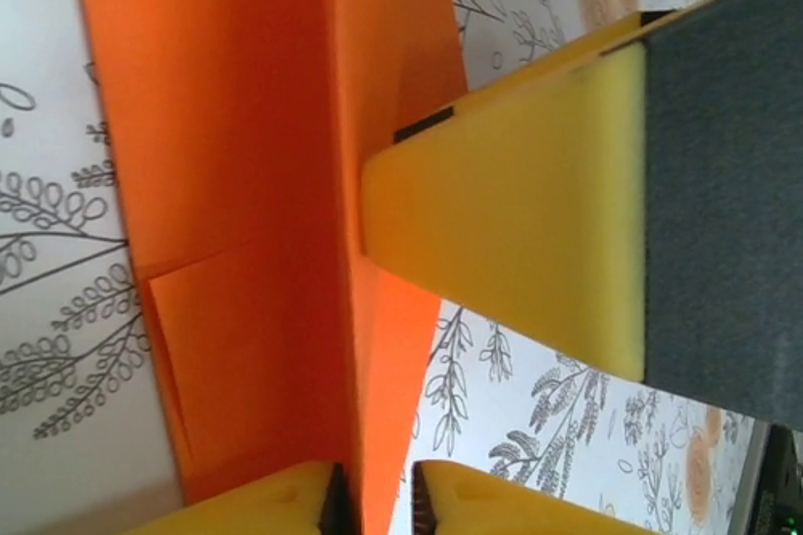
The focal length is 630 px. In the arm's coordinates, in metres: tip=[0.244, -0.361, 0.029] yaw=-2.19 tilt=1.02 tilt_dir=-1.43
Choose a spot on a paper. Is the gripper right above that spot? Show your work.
Paper: pixel (233, 113)
Going straight down, the gripper lands at: (306, 476)
Error right in the image ≈ -0.020 m
Error up in the image ≈ 0.057 m
Image right, in the arm's axes = (cos(yaw), sin(yaw)) = (cos(-2.19), sin(-2.19)) = (-0.580, -0.814)
Image up, in the arm's axes = (-sin(yaw), cos(yaw)) = (0.814, -0.580)
Move = error right × image right + error up × image up = -0.020 × (-0.580, -0.814) + 0.057 × (0.814, -0.580) = (0.058, -0.017) m
New position = tip + move = (0.244, -0.361) + (0.058, -0.017) = (0.302, -0.378) m
Distance to move = √(0.058² + (-0.017)²) = 0.060 m
Lined up (within 0.02 m)? 0.060 ≥ 0.02, so no
